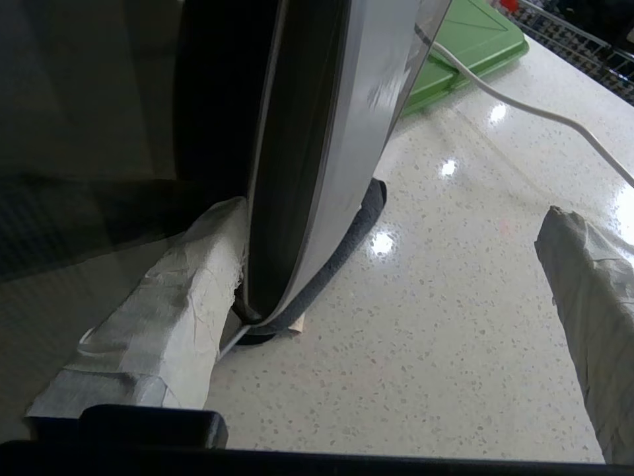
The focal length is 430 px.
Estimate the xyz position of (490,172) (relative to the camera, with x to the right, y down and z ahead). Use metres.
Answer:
(0.173, -0.065, 0.412)

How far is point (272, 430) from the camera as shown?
247mm

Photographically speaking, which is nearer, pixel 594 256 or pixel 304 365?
pixel 594 256

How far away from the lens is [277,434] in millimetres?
246

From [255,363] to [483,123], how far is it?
13.95 inches

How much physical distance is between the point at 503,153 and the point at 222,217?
1.296 ft

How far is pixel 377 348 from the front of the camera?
28.7 cm

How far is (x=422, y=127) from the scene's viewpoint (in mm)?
428

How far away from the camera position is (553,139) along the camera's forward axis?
466 millimetres

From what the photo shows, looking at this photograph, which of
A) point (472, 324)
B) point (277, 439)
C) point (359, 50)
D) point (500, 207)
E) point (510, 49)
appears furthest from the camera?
point (510, 49)

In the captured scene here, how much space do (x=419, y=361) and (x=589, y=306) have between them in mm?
207

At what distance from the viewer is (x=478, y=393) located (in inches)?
11.08

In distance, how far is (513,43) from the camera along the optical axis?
0.510 metres

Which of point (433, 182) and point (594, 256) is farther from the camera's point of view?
point (433, 182)

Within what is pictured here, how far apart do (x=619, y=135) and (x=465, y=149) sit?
24.6 cm

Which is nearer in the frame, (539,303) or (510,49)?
(539,303)

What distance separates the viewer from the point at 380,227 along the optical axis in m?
0.347

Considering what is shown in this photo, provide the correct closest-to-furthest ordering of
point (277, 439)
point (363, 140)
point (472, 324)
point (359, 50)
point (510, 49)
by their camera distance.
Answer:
1. point (359, 50)
2. point (363, 140)
3. point (277, 439)
4. point (472, 324)
5. point (510, 49)

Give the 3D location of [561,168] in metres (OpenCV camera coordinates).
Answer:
(0.266, -0.076, 0.441)

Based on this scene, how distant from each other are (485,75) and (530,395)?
0.383 meters

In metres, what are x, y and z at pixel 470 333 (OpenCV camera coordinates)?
(0.114, 0.071, 0.307)

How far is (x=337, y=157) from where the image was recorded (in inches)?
3.87
